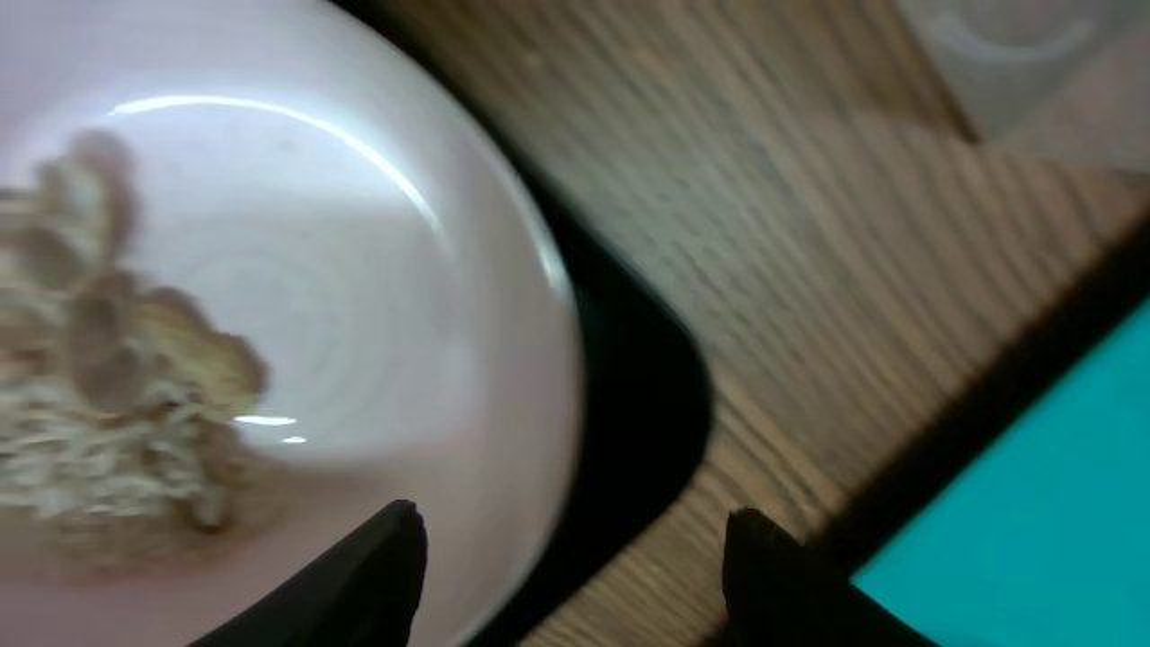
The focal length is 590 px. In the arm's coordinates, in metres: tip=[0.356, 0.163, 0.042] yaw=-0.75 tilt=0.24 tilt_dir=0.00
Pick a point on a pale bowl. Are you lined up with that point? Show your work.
Pale bowl: at (344, 306)
Spot straight below the gripper: (542, 424)
Error right in the picture: about -0.041 m
Error up in the picture: about 0.028 m
Picture right, in the arm's axes = (cos(yaw), sin(yaw)) = (cos(-0.75), sin(-0.75)) = (0.732, -0.682)
Picture up, in the arm's axes = (-sin(yaw), cos(yaw)) = (0.682, 0.732)
Move = error right * picture right + error up * picture up = -0.041 * (0.732, -0.682) + 0.028 * (0.682, 0.732) = (-0.011, 0.048) m
Target = tip + move = (0.356, 0.163) + (-0.011, 0.048) = (0.345, 0.211) m
Distance to move = sqrt((-0.011)^2 + 0.048^2) = 0.049 m
Lined up (within 0.02 m)? 0.049 >= 0.02, so no
